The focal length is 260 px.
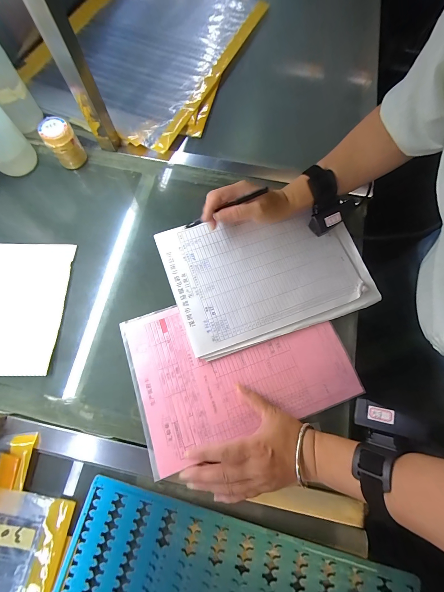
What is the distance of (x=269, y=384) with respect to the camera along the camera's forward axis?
1.203 ft

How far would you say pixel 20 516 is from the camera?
1.019 feet

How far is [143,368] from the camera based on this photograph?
37.0cm

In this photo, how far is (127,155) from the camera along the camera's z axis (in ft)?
1.621

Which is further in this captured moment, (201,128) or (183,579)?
(201,128)

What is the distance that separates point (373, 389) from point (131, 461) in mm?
547

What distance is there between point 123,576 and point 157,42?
948 mm

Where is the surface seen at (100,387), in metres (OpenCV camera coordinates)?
(-0.174, 0.131, 0.367)

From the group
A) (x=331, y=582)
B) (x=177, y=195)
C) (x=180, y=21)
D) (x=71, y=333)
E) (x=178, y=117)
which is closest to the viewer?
(x=331, y=582)

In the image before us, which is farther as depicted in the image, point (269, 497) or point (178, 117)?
point (178, 117)

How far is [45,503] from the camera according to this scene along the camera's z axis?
0.315 m

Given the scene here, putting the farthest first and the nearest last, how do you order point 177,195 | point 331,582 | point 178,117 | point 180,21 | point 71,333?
point 180,21 > point 178,117 > point 177,195 > point 71,333 > point 331,582

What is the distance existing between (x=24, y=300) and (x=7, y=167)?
9.77 inches

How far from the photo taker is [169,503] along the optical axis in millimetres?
320

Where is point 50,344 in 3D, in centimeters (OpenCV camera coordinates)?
(-25.1, 7.2, 37.6)

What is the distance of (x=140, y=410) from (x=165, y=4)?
91.5 cm

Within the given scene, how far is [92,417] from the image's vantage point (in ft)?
1.162

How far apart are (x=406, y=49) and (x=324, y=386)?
1.498 m

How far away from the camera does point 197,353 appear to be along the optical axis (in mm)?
367

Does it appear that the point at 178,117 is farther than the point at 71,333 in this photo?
Yes

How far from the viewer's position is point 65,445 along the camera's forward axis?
34.1cm

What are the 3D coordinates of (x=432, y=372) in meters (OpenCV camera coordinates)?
(0.461, 0.168, 0.561)

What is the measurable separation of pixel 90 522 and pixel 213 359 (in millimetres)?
243
